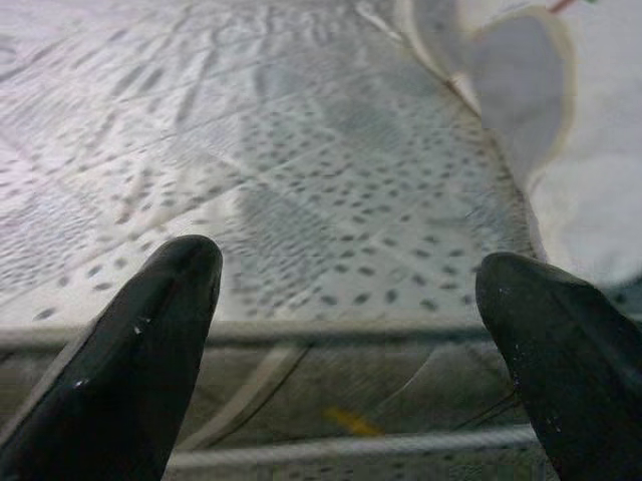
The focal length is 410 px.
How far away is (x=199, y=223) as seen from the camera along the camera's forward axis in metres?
0.257

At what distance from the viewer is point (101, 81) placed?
44.4cm

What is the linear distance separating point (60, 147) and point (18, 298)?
0.168 meters

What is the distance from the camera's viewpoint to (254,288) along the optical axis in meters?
0.218

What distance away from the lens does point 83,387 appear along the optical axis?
0.182 ft

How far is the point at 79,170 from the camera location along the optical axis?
0.302 m

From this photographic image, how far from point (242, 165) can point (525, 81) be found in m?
0.218

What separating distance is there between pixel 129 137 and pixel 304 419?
0.894ft

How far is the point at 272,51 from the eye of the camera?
1.792 ft

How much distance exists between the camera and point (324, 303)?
0.212 meters

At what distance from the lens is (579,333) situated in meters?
0.066

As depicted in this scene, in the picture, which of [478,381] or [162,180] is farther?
[162,180]

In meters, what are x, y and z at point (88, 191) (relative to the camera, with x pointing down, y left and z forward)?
(-0.034, 0.162, 0.282)

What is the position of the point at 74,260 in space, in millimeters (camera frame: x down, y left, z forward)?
(11, 141, 231)

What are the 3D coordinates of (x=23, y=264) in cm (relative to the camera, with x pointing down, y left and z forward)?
(1.3, 16.8, 22.8)

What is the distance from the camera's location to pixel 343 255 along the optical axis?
24.0 centimetres

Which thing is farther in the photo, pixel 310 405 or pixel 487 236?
pixel 487 236

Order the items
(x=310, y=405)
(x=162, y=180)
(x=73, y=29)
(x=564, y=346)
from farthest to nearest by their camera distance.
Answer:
(x=73, y=29) > (x=162, y=180) > (x=310, y=405) > (x=564, y=346)

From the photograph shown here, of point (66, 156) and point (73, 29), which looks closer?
point (66, 156)

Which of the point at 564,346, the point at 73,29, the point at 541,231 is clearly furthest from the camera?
the point at 73,29

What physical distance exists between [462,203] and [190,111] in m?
0.263

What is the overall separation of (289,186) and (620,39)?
21.8cm

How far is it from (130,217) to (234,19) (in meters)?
0.553
